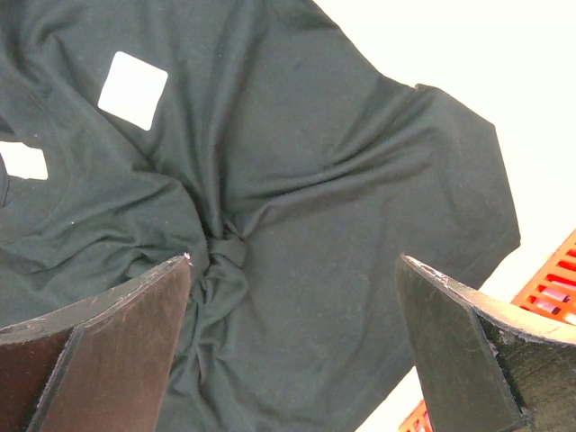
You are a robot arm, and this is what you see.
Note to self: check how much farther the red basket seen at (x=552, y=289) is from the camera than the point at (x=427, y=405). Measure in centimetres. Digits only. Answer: 23.8
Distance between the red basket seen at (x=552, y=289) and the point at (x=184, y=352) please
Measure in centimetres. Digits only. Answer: 36.7
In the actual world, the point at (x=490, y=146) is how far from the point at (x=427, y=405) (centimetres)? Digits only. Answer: 29.9
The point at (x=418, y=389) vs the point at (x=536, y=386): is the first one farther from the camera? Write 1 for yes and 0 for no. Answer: 1
